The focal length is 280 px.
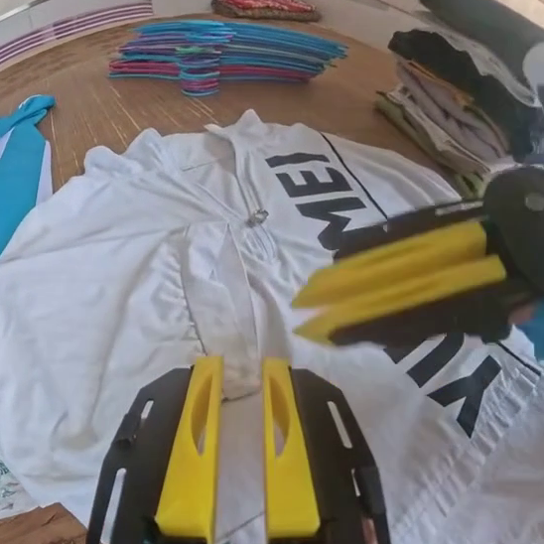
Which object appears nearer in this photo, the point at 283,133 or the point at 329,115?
the point at 283,133

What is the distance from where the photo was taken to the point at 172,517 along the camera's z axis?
1.77 inches

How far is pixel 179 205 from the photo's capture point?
0.921 ft

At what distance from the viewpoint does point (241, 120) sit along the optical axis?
0.391 m

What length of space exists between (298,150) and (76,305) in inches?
12.39

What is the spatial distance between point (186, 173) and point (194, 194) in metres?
0.042

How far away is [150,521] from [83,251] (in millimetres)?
249

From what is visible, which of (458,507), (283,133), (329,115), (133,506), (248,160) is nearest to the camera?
(133,506)

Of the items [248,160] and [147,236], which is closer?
[147,236]

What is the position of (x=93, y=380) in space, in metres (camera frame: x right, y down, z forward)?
(-0.133, 0.073, 0.170)

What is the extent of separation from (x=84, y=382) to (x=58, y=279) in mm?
99

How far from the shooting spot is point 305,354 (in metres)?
0.204

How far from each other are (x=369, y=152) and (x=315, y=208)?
16.7 centimetres

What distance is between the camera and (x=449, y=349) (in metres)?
0.220

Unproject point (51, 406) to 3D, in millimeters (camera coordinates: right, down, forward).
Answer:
(-168, 90, 151)

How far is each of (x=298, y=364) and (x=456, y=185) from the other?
0.484 m

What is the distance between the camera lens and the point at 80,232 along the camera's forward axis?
9.59 inches

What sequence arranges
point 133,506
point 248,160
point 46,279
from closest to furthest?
point 133,506 < point 46,279 < point 248,160

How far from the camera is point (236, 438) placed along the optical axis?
0.525 ft

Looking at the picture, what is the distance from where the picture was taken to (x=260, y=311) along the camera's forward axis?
0.724 ft

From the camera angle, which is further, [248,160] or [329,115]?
[329,115]

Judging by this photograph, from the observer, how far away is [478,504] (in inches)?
5.05

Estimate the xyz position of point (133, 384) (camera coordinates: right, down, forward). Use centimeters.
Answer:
(-10.2, 7.8, 17.6)
